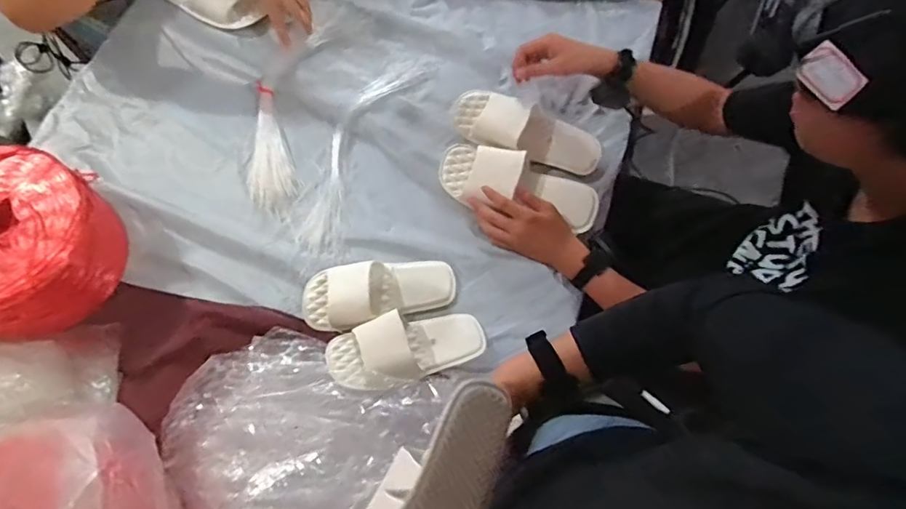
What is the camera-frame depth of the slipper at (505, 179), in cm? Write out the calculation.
Edges: (440, 164), (599, 205)
Real size parallel to the image plane ≈ 27.6 cm
Apparent size = √((599 - 440)² + (205 - 164)²) = 164 px
Focal length ≈ 510 px
Distance from the camera = focal length · real size / apparent size = 510 · 27.6 / 164 = 85.8 cm
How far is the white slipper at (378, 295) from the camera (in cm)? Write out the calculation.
Edges: (302, 309), (454, 271)
Real size parallel to the image plane ≈ 24.4 cm
Apparent size = √((454 - 302)² + (309 - 271)²) = 157 px
Distance from the camera = focal length · real size / apparent size = 510 · 24.4 / 157 = 79.3 cm
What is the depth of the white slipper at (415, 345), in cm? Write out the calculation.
Edges: (329, 373), (477, 320)
Real size parallel to the image plane ≈ 23.7 cm
Apparent size = √((477 - 329)² + (373 - 320)²) = 157 px
Distance from the camera = focal length · real size / apparent size = 510 · 23.7 / 157 = 77.0 cm
